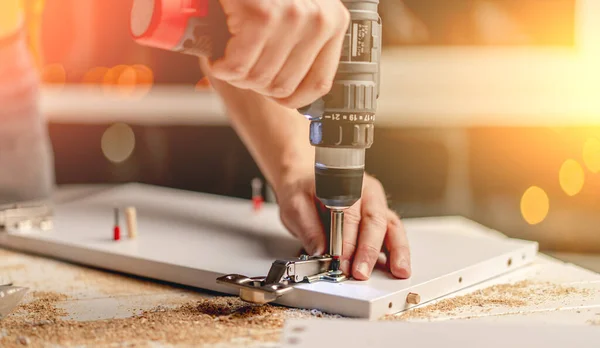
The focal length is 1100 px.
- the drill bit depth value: 97.1 centimeters.
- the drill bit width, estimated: 1.2 centimeters.
